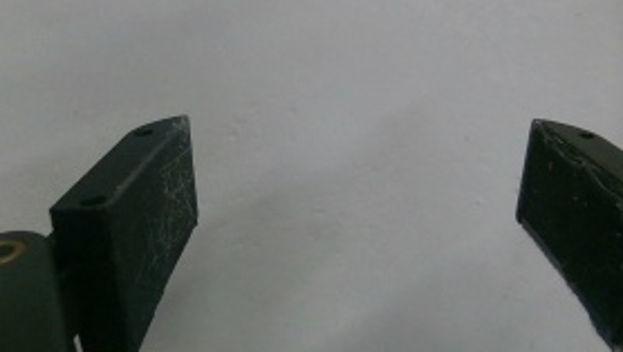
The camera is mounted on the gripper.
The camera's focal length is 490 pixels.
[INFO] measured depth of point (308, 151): 0.143 m.
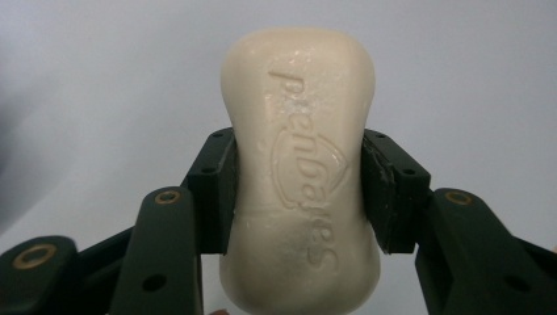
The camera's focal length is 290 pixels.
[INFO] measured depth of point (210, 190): 0.071 m.
